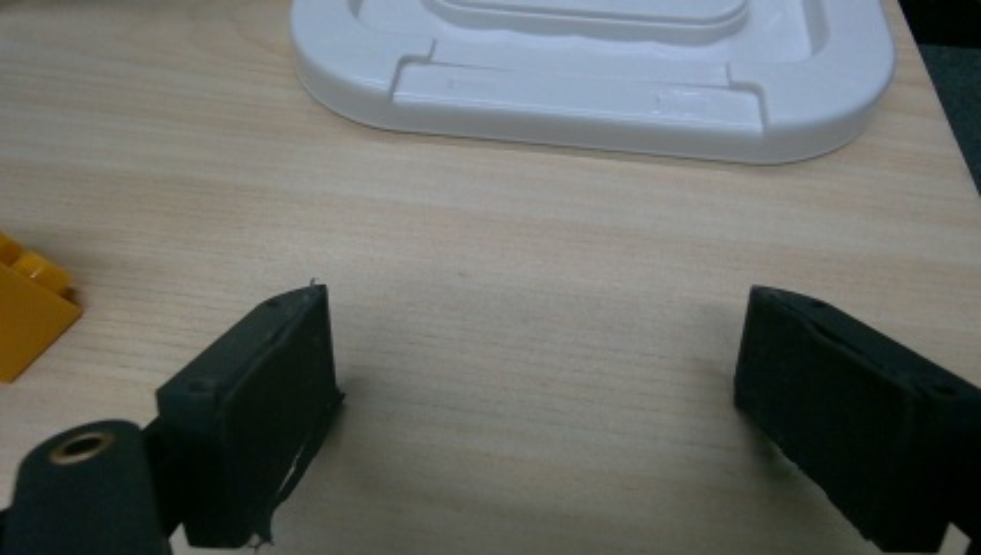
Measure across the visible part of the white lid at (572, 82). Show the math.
Physical span ~ 15.1 cm
Endpoints: (304, 82), (887, 82)
Span in the image = 887 - 304 = 583 px
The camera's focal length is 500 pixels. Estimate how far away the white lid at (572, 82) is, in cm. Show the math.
Distance from the camera = focal length * physical span / span in the image = 500 * 15.1 / 583 = 13.0 cm
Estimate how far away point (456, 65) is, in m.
0.132
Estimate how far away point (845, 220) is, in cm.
12.0
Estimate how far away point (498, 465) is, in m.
0.093
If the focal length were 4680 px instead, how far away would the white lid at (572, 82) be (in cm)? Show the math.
Distance from the camera = focal length * physical span / span in the image = 4680 * 15.1 / 583 = 121.2 cm
